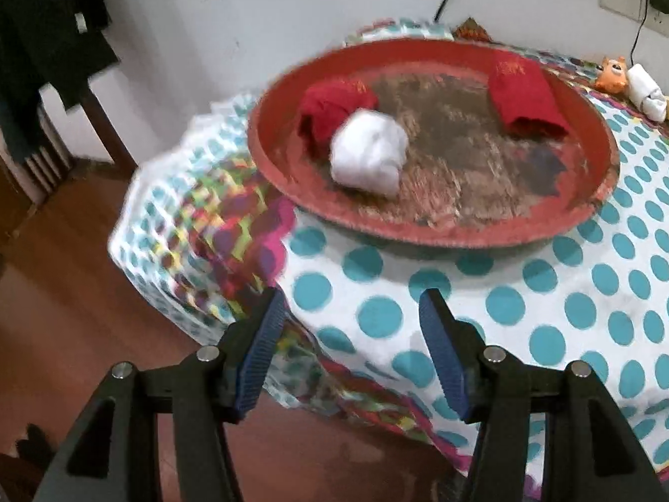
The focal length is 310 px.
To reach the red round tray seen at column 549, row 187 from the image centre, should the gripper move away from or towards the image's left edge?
away from

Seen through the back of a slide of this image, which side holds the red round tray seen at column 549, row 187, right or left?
left

